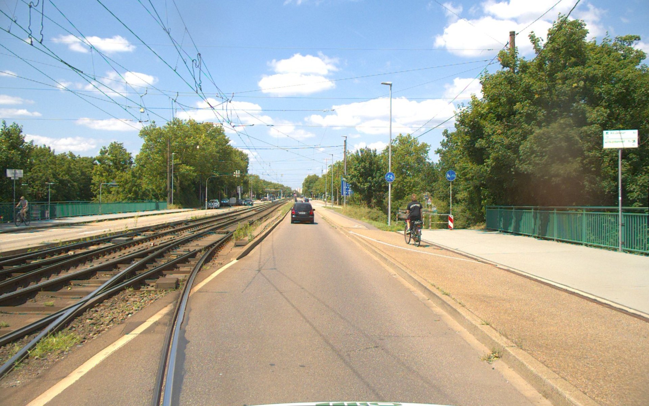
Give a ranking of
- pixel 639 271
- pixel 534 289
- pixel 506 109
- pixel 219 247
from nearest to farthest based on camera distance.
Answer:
pixel 534 289
pixel 639 271
pixel 219 247
pixel 506 109

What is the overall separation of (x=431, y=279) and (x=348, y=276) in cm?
199

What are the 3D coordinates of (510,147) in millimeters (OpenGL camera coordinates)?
(8782, 2394, -26451)

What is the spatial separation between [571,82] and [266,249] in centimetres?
1394

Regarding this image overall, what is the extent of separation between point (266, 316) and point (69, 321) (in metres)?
2.50

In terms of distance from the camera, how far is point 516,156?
969 inches

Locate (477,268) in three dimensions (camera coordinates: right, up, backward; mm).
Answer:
(3466, -1525, -12795)

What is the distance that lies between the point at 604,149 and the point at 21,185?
3811 cm

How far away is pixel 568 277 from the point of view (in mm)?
11351

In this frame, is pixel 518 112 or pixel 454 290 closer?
pixel 454 290

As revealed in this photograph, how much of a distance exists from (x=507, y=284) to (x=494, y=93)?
15555mm

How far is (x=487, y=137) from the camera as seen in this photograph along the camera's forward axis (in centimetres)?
2835

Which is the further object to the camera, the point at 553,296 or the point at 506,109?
the point at 506,109

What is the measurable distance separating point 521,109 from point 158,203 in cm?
6457

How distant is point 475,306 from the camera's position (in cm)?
750

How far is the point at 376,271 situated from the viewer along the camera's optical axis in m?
12.5

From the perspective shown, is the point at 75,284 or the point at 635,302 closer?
the point at 635,302

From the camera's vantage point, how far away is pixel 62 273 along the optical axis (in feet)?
40.1

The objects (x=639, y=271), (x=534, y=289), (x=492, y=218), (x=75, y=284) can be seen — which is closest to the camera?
(x=534, y=289)

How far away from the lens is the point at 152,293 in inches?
360

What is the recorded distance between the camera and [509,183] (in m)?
27.5

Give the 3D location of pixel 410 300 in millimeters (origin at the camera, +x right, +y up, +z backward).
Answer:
(1268, -1512, -8595)

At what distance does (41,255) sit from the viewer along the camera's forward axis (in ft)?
50.9
